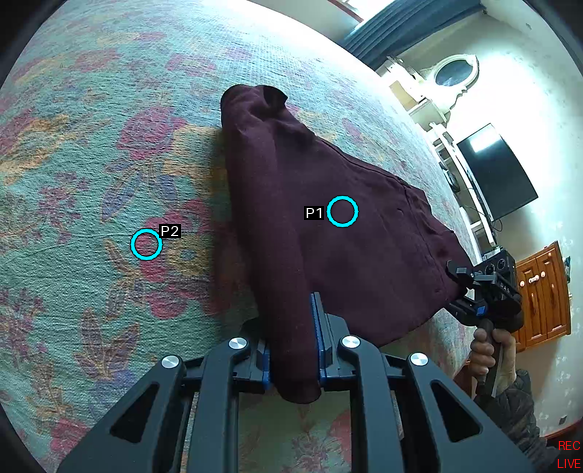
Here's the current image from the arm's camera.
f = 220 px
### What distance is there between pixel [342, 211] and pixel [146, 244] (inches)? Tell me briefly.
About 5.7in apart.

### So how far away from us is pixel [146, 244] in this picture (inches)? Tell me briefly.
About 3.7in.

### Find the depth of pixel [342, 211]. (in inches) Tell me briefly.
Close to 7.1in.

